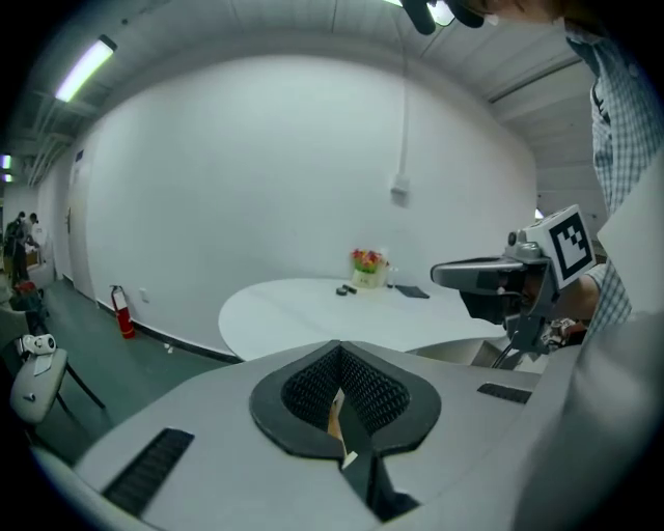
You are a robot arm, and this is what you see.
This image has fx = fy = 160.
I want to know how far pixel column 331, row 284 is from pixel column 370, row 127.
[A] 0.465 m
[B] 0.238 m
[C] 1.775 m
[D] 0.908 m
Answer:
[D]
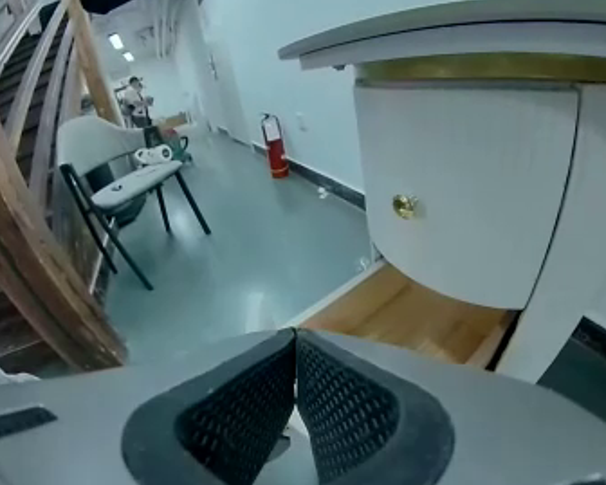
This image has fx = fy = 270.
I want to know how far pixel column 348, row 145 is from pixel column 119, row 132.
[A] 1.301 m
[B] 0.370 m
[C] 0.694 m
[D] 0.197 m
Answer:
[A]
